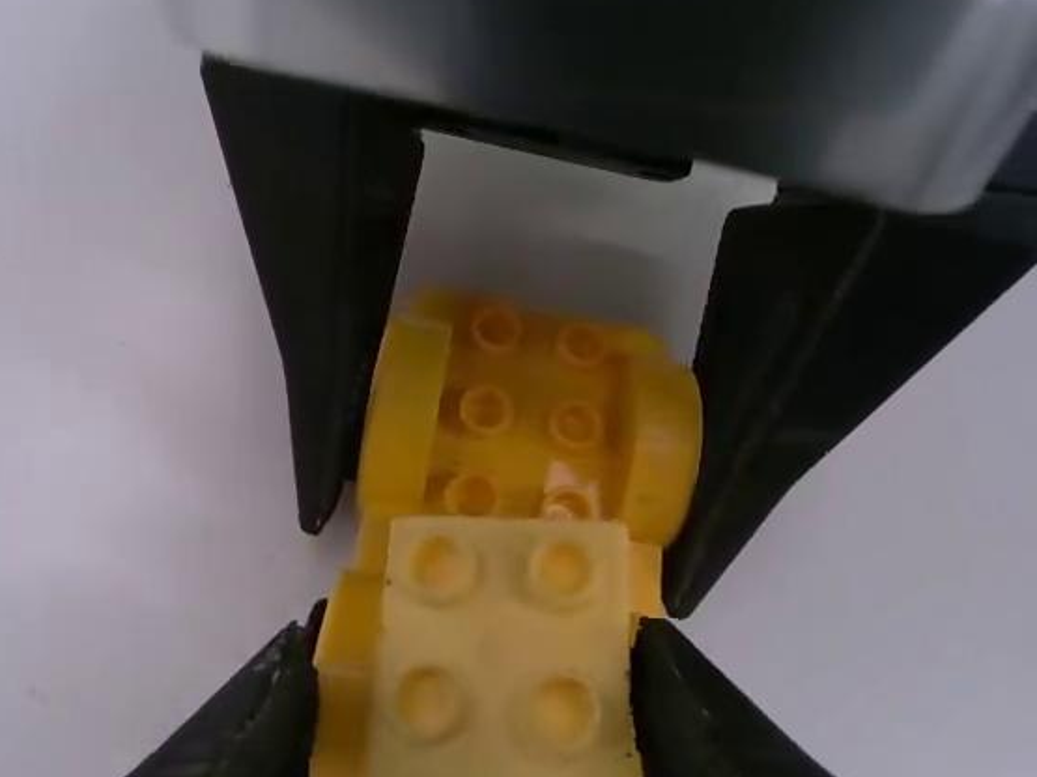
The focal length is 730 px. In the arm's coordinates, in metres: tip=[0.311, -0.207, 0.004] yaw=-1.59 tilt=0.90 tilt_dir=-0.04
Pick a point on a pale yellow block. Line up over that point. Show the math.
Pale yellow block: at (499, 695)
Where the gripper would land: (458, 665)
Offset right in the picture ≈ 0.004 m
Offset up in the picture ≈ -0.004 m
Picture right, in the arm's axes = (cos(yaw), sin(yaw)) = (cos(-1.59), sin(-1.59)) = (-0.019, -1.000)
Picture up, in the arm's axes = (-sin(yaw), cos(yaw)) = (1.000, -0.019)
Move = offset right · picture right + offset up · picture up = 0.004 · (-0.019, -1.000) + (-0.004) · (1.000, -0.019) = (-0.004, -0.004) m
Goal = tip + move = (0.311, -0.207) + (-0.004, -0.004) = (0.307, -0.211) m
Distance to move = √((-0.004)² + (-0.004)²) = 0.006 m
Already lined up (within 0.02 m)? 0.006 < 0.02, so yes
